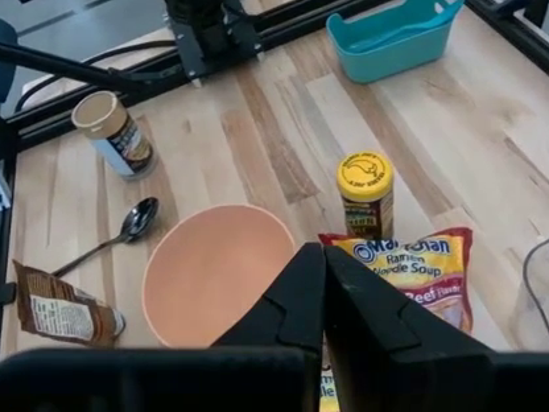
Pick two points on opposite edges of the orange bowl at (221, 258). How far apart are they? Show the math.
Real span: about 14.9 cm
Edge pixels: (152, 327), (267, 212)
Span in the image = sqrt((267 - 152)^2 + (327 - 212)^2) = 163 px
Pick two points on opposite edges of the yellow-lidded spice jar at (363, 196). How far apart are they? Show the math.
Real span: about 4.4 cm
Edge pixels: (342, 196), (392, 196)
Span in the image = 392 - 342 = 50 px
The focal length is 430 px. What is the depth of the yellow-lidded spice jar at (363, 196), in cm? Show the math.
Depth = focal length * real span / span in the image = 430 * 4.4 / 50 = 37.8 cm
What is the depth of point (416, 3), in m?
0.601
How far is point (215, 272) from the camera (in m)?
0.451
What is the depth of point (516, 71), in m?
0.541
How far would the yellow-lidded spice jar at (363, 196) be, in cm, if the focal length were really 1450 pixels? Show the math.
Depth = focal length * real span / span in the image = 1450 * 4.4 / 50 = 127.6 cm
